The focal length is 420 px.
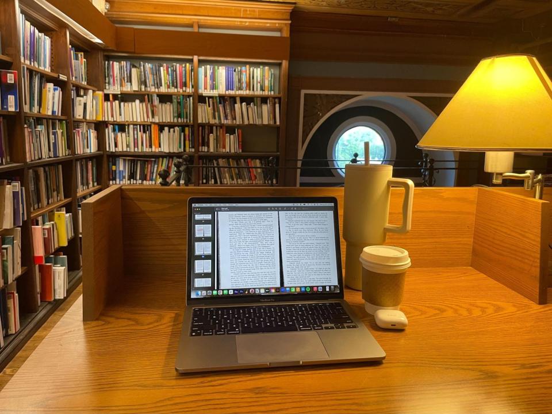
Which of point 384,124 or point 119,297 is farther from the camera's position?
point 384,124

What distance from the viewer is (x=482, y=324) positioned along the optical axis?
1009mm

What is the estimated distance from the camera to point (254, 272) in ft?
3.42

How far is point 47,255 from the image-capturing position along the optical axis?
307 cm

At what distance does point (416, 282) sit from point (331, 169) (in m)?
5.25

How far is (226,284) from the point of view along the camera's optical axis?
3.37 ft

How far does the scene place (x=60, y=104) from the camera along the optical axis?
3.33 m

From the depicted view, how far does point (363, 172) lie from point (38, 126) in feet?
8.86

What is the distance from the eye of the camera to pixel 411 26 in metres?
5.10

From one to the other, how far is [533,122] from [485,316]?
0.49 meters

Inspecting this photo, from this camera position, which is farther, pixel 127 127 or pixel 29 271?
pixel 127 127

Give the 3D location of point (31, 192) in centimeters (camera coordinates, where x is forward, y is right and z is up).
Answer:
(288, -168, 10)

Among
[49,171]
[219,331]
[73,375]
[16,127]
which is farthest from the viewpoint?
[49,171]

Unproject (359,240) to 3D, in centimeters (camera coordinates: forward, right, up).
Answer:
(114, 23, -9)

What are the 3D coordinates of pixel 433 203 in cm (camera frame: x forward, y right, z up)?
(139, 52, 1)

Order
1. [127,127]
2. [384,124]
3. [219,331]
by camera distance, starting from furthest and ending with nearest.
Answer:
1. [384,124]
2. [127,127]
3. [219,331]

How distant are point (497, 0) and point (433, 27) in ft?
3.03

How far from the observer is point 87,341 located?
35.1 inches

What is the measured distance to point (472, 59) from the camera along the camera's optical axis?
534cm

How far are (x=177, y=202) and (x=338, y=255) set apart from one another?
510 mm

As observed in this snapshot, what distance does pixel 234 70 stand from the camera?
430 centimetres

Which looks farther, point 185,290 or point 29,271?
point 29,271

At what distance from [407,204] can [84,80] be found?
3.70 meters
